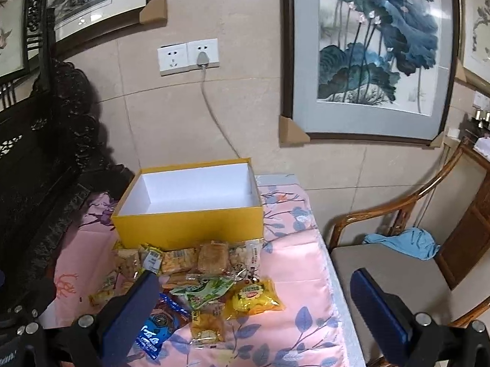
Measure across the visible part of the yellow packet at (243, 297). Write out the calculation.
True span ≈ 9.2 cm
Opposite edges: (225, 301), (276, 292)
Span in pixels = √((276 - 225)² + (301 - 292)²) = 52 px
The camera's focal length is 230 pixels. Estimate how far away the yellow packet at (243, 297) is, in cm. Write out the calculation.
Distance from the camera = focal length · true span / span in pixels = 230 · 9.2 / 52 = 40.7 cm
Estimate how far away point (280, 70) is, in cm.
57.3
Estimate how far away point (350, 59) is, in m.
0.527
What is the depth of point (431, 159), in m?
0.793
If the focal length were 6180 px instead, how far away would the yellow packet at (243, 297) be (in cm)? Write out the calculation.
Distance from the camera = focal length · true span / span in pixels = 6180 · 9.2 / 52 = 1093.4 cm
